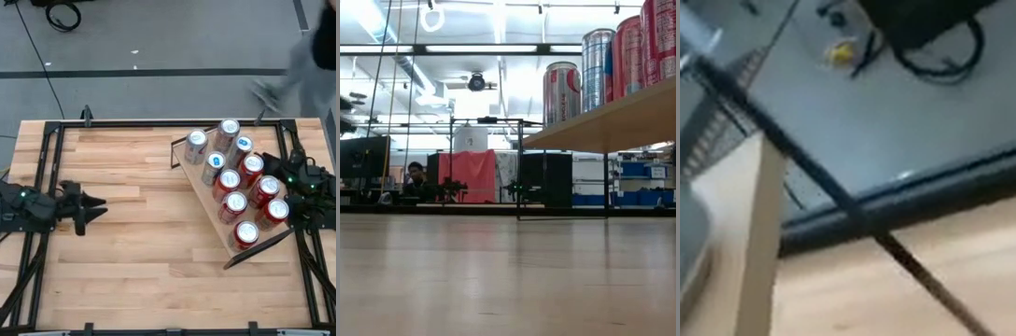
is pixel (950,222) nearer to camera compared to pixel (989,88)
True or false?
true

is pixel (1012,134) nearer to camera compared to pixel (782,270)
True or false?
false

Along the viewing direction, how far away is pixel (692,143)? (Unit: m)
4.02

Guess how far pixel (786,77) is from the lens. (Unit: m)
3.75

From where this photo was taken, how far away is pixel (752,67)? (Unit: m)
4.23

